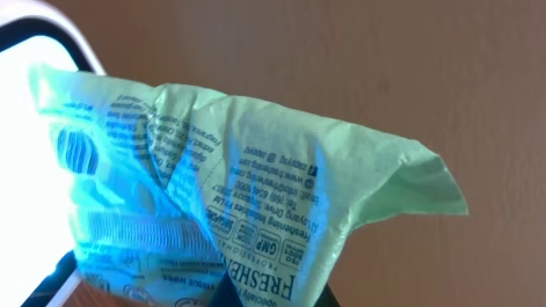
Between point column 483, row 83 and point column 24, row 269, the one lying at greater depth is point column 483, row 83.
The actual distance between point column 483, row 83 and point column 438, row 291 is close to 0.14 m.
Seen from the camera, point column 501, row 100 lies at a depth of 0.19 m.
